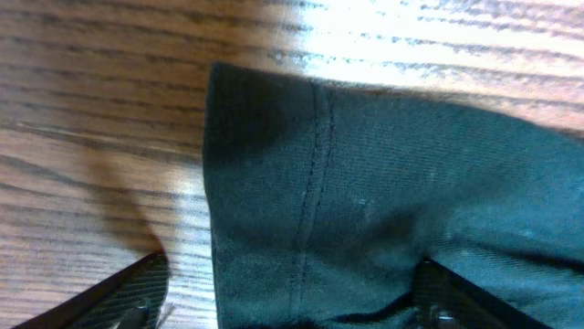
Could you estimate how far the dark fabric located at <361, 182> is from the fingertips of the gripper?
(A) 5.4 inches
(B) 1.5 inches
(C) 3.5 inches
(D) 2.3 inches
(B)

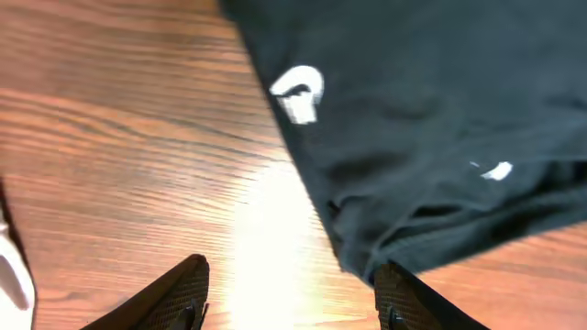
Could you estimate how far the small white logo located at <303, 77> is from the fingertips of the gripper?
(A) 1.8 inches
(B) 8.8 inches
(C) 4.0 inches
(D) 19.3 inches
(C)

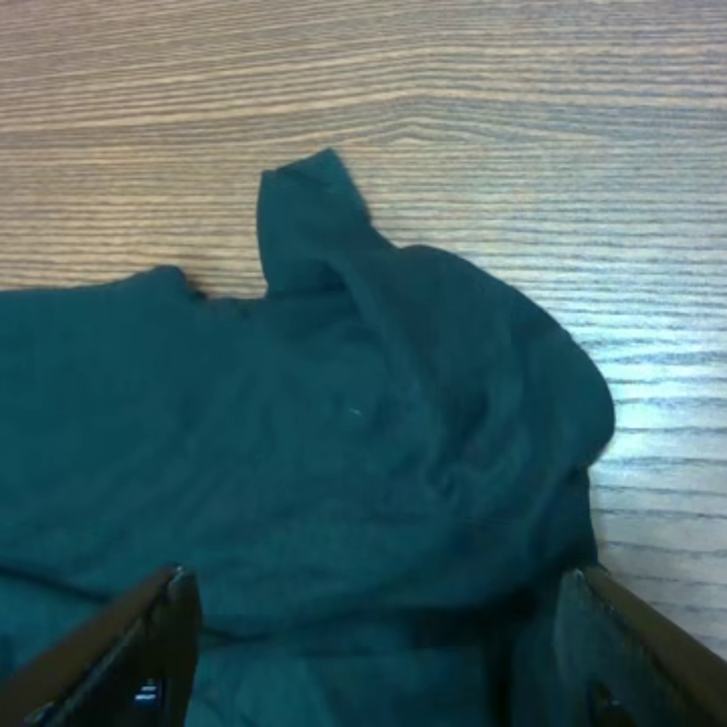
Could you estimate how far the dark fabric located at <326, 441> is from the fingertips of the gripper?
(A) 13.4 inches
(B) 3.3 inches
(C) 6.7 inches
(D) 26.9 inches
(C)

